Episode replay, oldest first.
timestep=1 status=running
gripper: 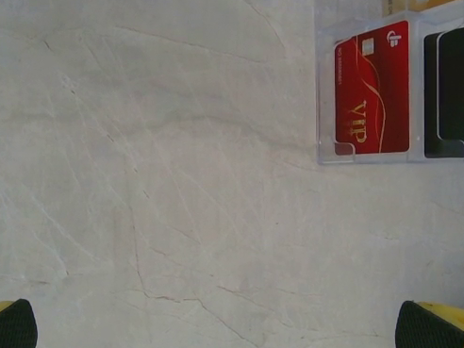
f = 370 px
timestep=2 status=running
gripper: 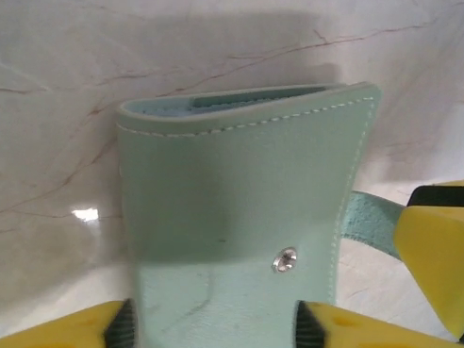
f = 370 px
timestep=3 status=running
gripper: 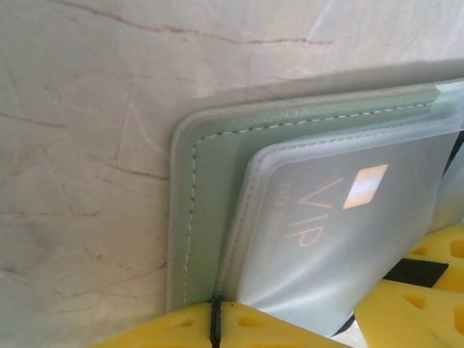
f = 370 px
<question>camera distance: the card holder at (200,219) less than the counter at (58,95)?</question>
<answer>No</answer>
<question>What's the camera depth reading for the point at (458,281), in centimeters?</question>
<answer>From where the picture was taken, the point at (458,281) is about 11.1 cm away.</answer>
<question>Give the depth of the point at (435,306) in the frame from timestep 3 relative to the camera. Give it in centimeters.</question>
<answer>The distance between the lens and the point at (435,306) in the frame from timestep 3 is 9.8 cm.</answer>
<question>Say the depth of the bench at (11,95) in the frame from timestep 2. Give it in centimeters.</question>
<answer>The depth of the bench at (11,95) in the frame from timestep 2 is 7.5 cm.</answer>
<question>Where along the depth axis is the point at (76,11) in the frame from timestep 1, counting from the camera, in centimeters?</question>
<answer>The depth at the point at (76,11) in the frame from timestep 1 is 20.4 cm.</answer>
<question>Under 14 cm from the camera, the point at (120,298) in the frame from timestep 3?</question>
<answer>Yes</answer>
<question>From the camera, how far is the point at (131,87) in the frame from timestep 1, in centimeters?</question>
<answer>From where the picture was taken, the point at (131,87) in the frame from timestep 1 is about 21.8 cm away.</answer>
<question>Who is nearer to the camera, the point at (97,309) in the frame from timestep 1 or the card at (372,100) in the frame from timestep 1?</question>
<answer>The point at (97,309) in the frame from timestep 1 and the card at (372,100) in the frame from timestep 1 differ in depth, and the closer of them is the point at (97,309) in the frame from timestep 1.</answer>
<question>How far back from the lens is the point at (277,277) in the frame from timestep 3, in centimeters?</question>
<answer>The picture puts the point at (277,277) in the frame from timestep 3 at a depth of 9.1 cm.</answer>
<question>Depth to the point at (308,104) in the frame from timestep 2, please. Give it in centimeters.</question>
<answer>The camera sees the point at (308,104) in the frame from timestep 2 at a depth of 9.2 cm.</answer>
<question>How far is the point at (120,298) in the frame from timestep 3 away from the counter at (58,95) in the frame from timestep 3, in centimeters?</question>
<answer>As the crow flies, the point at (120,298) in the frame from timestep 3 to the counter at (58,95) in the frame from timestep 3 is 4.7 cm.</answer>
